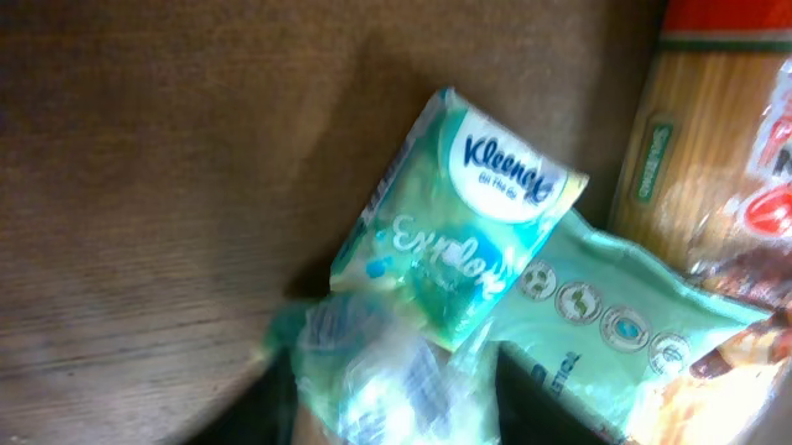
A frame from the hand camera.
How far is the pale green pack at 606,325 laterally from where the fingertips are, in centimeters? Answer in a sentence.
It's 7.1 cm to the right.
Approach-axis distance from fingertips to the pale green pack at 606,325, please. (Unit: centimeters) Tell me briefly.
3.5 cm.
